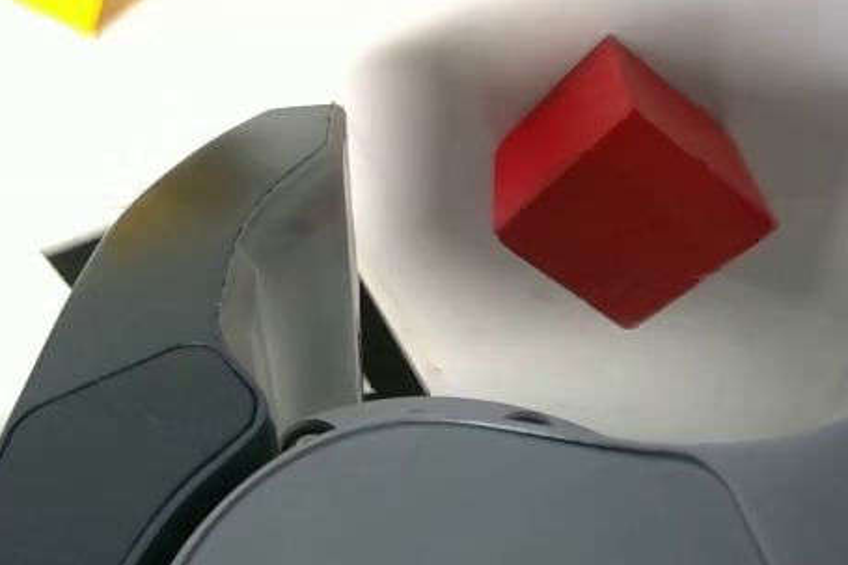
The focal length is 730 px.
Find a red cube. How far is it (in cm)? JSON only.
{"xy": [629, 185], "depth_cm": 14.3}
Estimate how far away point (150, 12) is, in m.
0.188
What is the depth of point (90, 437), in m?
0.067
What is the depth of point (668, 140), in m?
0.137
